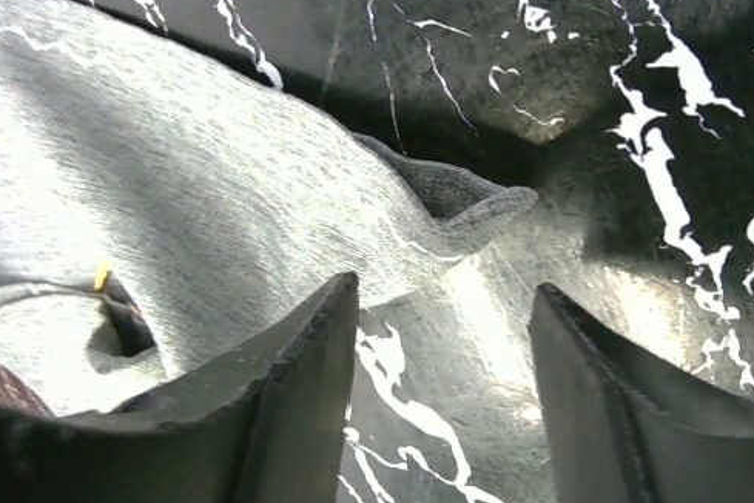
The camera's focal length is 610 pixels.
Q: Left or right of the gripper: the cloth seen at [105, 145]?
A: The cloth seen at [105, 145]? left.
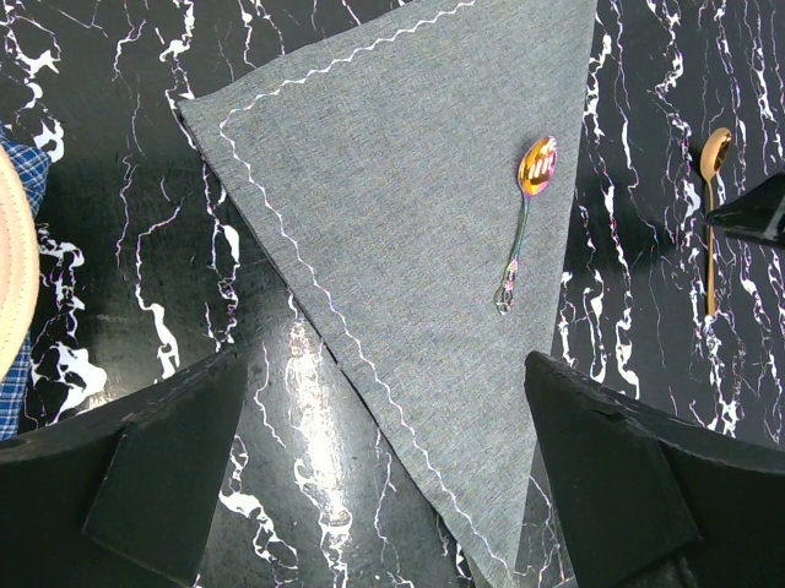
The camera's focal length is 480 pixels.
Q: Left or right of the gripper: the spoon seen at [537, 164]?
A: The spoon seen at [537, 164]? right.
